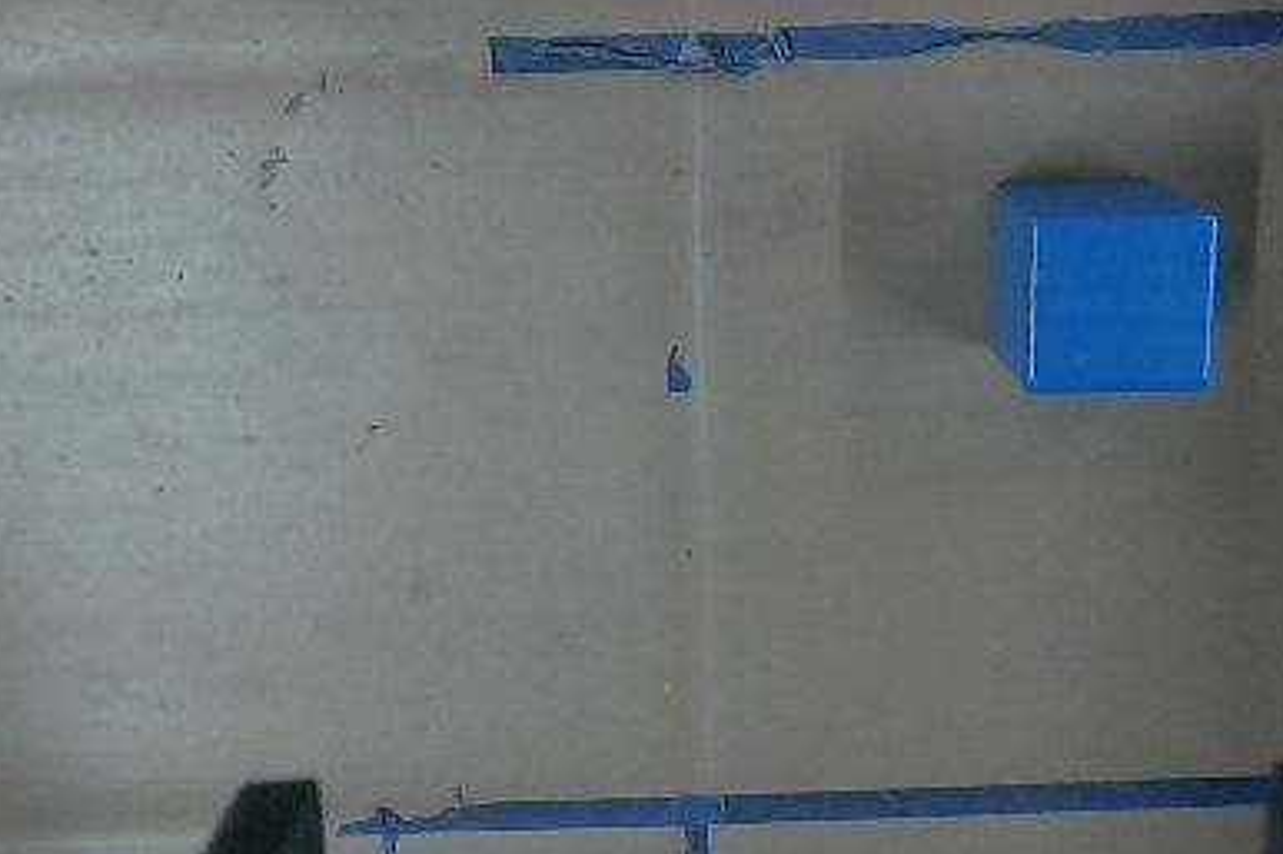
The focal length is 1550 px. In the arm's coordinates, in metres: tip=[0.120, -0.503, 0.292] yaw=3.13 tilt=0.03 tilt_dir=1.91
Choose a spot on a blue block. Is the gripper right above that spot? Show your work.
Blue block: at (1105, 267)
Where the gripper would land: (704, 310)
Offset right in the image ≈ 0.103 m
Offset up in the image ≈ 0.017 m
Image right, in the arm's axes = (cos(yaw), sin(yaw)) = (cos(3.13), sin(3.13)) = (-1.000, 0.012)
Image up, in the arm's axes = (-sin(yaw), cos(yaw)) = (-0.012, -1.000)
Move = offset right × image right + offset up × image up = 0.103 × (-1.000, 0.012) + 0.017 × (-0.012, -1.000) = (-0.103, -0.016) m
New position = tip + move = (0.120, -0.503) + (-0.103, -0.016) = (0.017, -0.519) m
Length of the move = √((-0.103)² + (-0.016)²) = 0.104 m
Lined up (within 0.02 m)? 0.104 ≥ 0.02, so no
